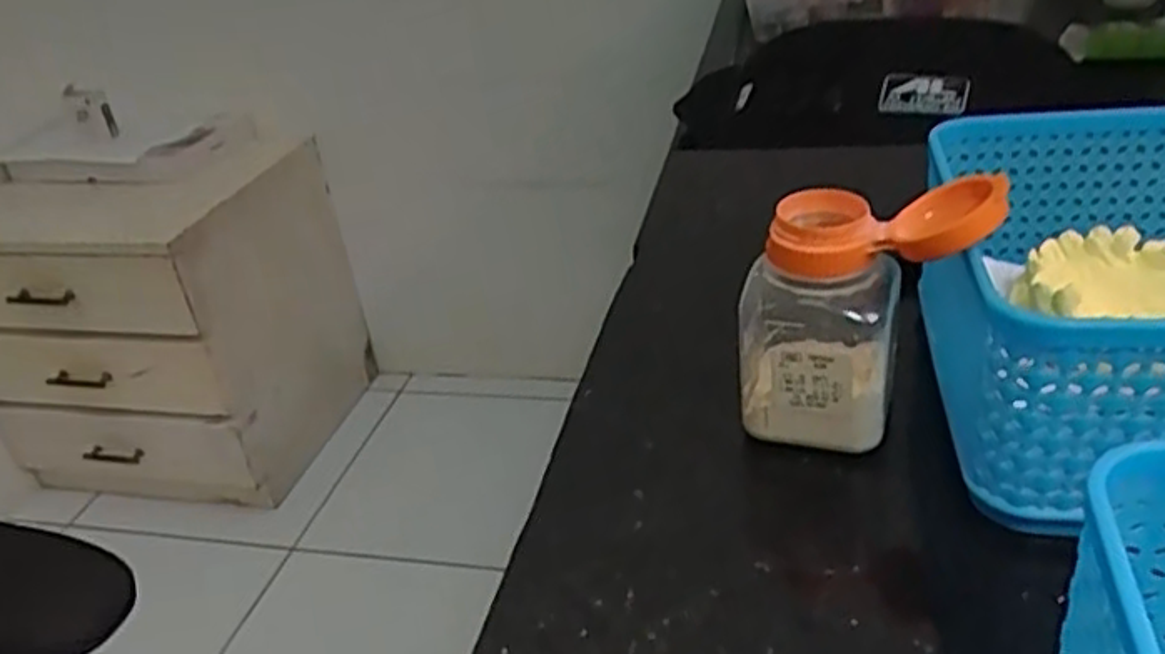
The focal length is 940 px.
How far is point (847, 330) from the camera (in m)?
0.244
